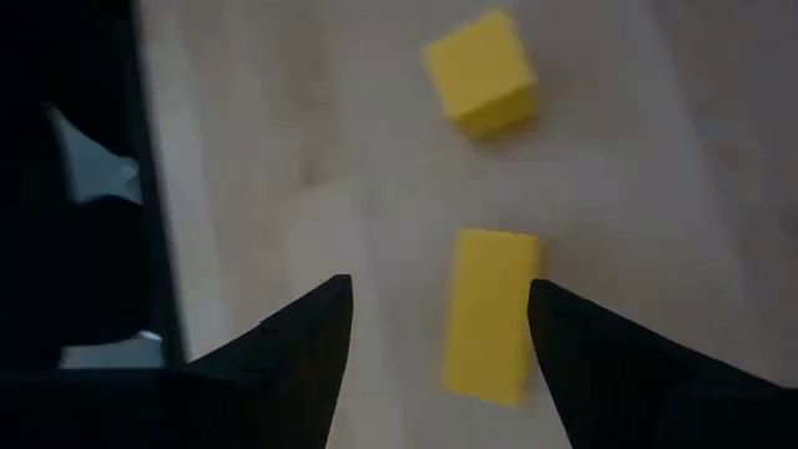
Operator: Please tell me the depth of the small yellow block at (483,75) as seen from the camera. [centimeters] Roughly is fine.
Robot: It's roughly 13 centimeters from the lens.
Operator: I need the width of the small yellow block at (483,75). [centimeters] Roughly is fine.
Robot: Roughly 3 centimeters.
